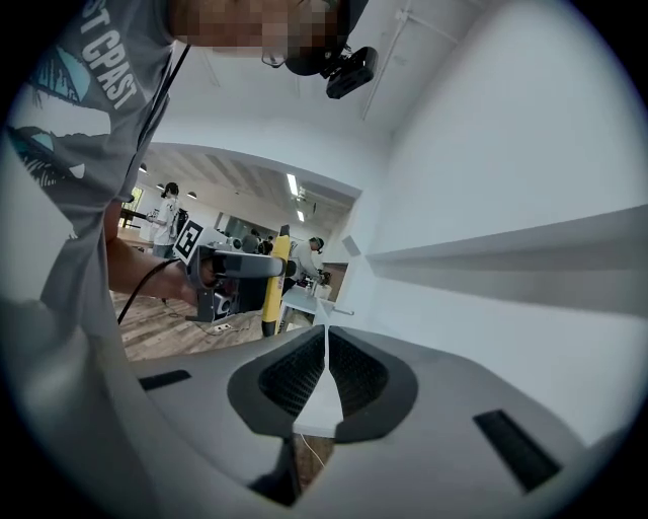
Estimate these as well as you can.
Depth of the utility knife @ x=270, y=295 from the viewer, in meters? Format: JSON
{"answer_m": 0.204}
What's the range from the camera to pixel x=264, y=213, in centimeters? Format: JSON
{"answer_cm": 444.8}
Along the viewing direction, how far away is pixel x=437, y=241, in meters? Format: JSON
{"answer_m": 0.488}
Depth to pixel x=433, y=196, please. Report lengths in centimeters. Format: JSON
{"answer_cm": 58.2}
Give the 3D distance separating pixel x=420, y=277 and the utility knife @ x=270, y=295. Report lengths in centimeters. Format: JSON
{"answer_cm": 77.1}
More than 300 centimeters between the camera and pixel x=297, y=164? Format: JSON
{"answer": false}
